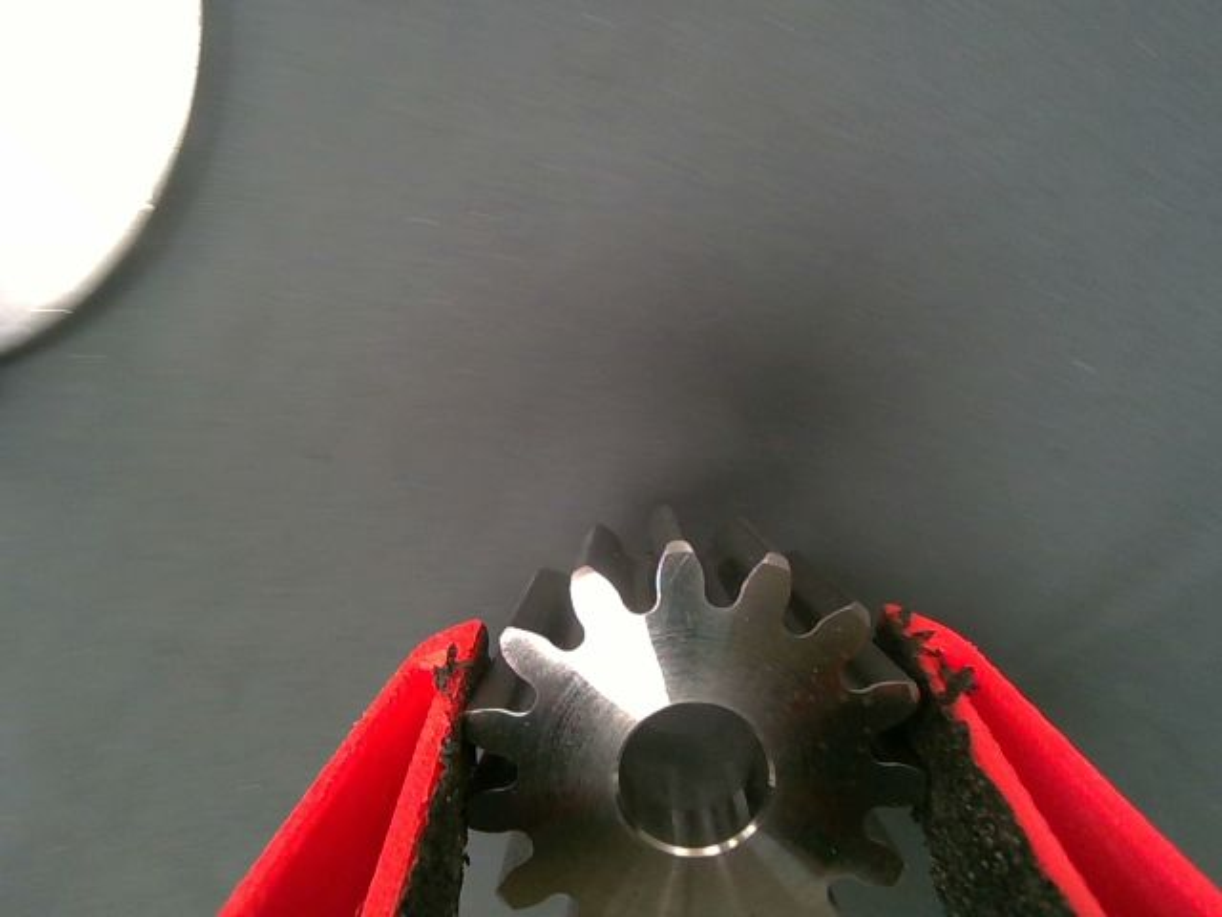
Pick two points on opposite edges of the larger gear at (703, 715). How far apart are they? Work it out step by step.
Real size ≈ 4.6 cm
Opposite edges: (466, 715), (905, 715)
Size in the image = 905 - 466 = 439 px
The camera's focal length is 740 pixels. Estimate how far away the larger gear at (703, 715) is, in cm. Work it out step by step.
Depth = focal length · real size / size in the image = 740 · 4.6 / 439 = 7.8 cm
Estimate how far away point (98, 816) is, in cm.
17.4
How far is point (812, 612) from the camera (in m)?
0.080
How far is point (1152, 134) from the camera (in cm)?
14.9
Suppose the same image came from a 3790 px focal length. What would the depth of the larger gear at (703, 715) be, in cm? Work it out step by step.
Depth = focal length · real size / size in the image = 3790 · 4.6 / 439 = 39.7 cm
